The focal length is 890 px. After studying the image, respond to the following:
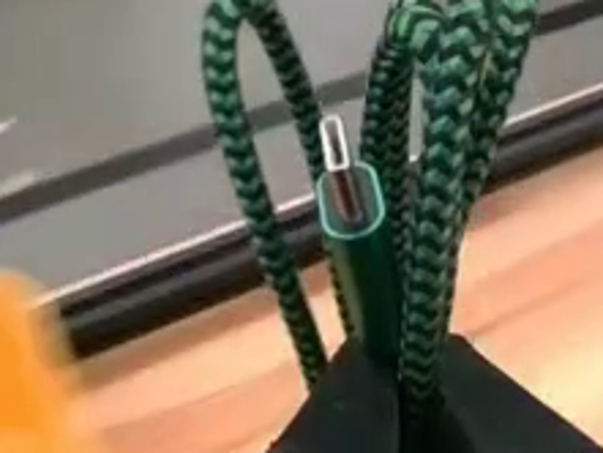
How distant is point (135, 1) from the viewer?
2.110m

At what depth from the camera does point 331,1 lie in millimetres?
2094

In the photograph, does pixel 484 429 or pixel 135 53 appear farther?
pixel 135 53

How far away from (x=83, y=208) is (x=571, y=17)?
1.179m

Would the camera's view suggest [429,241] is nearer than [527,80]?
Yes

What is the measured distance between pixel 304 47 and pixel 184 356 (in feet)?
5.486

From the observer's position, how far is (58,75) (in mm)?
1919

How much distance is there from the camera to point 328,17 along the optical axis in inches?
80.65

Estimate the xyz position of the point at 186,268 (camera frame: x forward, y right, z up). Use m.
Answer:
(0.377, -0.048, -0.018)

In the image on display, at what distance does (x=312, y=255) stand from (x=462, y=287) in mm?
67

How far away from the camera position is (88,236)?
1587 mm

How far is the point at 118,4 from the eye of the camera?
6.926ft

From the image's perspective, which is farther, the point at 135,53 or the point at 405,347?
the point at 135,53

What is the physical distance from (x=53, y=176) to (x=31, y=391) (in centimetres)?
143.3

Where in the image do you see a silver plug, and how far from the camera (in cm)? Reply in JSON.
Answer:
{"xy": [336, 178], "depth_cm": 9.7}

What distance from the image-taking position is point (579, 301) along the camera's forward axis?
1.237ft

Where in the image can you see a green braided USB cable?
(402, 85)

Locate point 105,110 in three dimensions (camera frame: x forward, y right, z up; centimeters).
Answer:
(183.4, -40.3, 23.9)

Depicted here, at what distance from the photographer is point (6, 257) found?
155.5 centimetres
